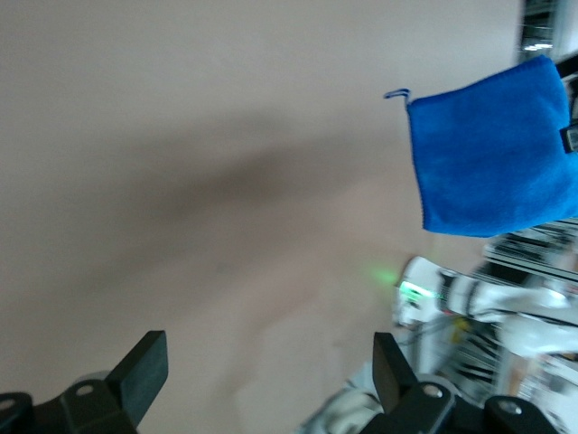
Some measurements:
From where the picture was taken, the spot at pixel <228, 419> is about 64.8 centimeters away.
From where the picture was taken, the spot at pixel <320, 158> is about 67.1 centimeters away.
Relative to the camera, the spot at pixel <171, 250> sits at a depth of 51.2 centimeters.
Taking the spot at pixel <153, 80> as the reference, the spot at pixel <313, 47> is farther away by 15.9 centimeters.
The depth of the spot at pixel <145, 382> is 13.0 centimeters.
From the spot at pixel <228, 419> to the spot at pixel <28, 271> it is 44.1 centimeters.
